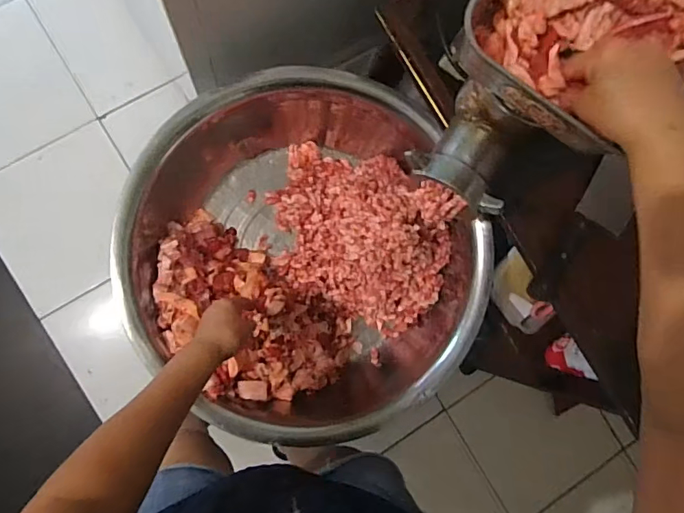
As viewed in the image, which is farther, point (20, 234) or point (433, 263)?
point (20, 234)

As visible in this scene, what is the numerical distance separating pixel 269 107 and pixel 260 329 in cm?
47.3

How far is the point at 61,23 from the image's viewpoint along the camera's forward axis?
4.226ft

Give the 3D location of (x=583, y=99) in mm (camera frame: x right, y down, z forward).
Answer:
(204, -133, 420)

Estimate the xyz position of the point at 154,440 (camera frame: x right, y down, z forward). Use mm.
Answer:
(-177, 174, 461)

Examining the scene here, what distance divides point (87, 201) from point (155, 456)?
1.063 metres

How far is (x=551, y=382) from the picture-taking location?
1.006 metres

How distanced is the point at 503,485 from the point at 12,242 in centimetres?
146.0

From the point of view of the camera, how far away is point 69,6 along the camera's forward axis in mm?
1272

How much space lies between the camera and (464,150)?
1.792 ft

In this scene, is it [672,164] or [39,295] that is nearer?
[672,164]

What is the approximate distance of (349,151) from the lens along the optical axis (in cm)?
96.8

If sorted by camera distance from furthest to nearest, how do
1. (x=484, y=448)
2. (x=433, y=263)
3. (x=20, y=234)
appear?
(x=484, y=448), (x=20, y=234), (x=433, y=263)

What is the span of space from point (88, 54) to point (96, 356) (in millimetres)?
802

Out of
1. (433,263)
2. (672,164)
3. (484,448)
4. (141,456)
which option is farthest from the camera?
(484,448)

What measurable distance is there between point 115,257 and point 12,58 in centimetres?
88.7

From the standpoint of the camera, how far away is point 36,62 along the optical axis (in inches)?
50.90

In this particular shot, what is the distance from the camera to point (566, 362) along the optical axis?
954 mm

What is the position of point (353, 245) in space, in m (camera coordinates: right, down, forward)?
(0.019, -0.019, 0.844)

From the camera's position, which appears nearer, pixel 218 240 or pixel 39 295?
pixel 218 240

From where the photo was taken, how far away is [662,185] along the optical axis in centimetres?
35.8

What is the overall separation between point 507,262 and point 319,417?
1.505ft

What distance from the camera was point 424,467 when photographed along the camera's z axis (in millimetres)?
1420
